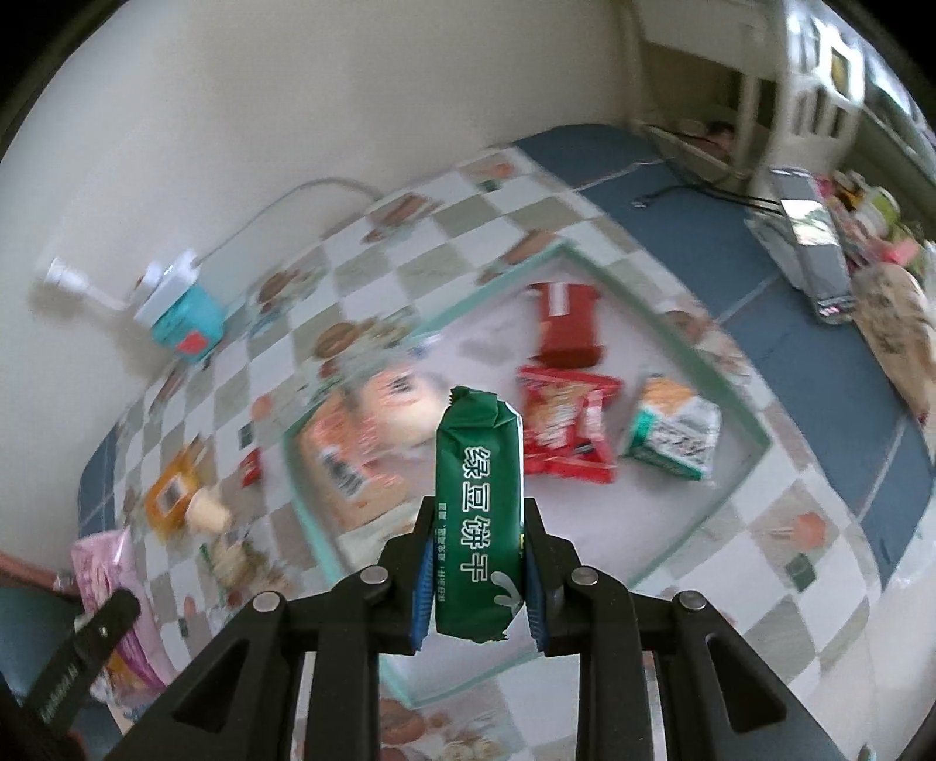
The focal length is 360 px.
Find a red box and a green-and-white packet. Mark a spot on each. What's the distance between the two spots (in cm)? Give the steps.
Red box: at (568, 318), depth: about 24.8 cm
Green-and-white packet: at (672, 434), depth: about 19.8 cm
Difference across the image: about 9.8 cm
Depth difference = 24.8 - 19.8 = 5.0 cm
Distance = sqrt(difference across the image^2 + depth difference^2) = sqrt(9.8^2 + 5.0^2) = 11.0 cm
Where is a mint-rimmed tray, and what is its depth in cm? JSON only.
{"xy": [760, 434], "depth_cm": 18.6}
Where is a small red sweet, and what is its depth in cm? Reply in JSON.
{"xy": [251, 469], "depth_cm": 28.1}
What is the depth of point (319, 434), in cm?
23.9
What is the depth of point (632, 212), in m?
0.315
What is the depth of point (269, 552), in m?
0.260
